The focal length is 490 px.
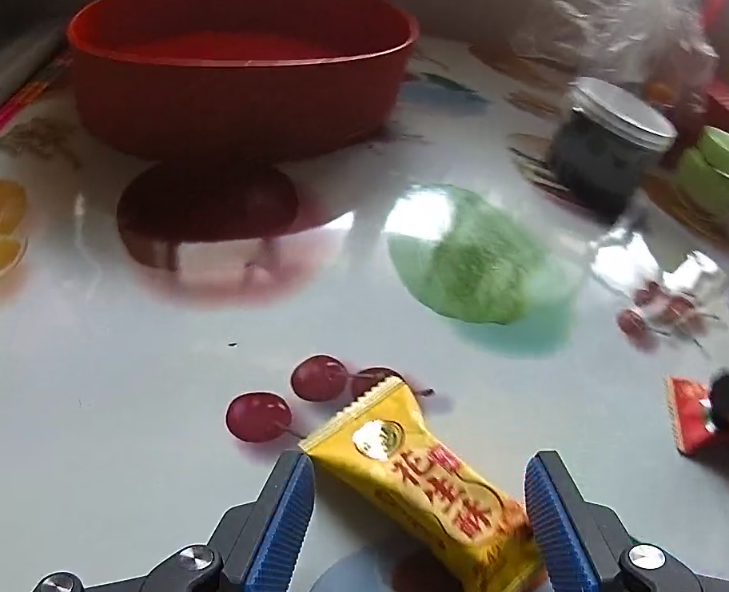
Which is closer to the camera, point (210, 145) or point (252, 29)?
point (210, 145)

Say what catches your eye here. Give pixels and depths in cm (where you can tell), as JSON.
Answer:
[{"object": "fruit-printed bench", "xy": [100, 361], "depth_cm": 15.0}, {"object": "red oval tub", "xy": [240, 61]}]

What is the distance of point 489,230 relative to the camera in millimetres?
235

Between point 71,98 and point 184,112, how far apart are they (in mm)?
128

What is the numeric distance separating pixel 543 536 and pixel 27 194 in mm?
251

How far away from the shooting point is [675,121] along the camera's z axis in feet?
1.124

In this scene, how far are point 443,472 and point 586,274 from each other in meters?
0.150

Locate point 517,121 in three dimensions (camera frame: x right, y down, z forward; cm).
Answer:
(10.9, -13.0, 33.3)

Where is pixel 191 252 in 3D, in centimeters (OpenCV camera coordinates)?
(-7.0, -1.8, 19.0)

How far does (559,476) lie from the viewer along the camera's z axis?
9.3 centimetres

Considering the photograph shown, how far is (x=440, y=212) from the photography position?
0.235 m

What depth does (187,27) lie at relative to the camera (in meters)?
0.321

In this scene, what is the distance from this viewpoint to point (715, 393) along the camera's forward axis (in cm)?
16.7

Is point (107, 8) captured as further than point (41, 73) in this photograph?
No

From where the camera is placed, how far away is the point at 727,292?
0.254 m

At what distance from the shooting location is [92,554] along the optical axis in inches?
4.31

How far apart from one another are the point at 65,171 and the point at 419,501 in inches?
8.77

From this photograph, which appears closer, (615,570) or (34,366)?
(615,570)
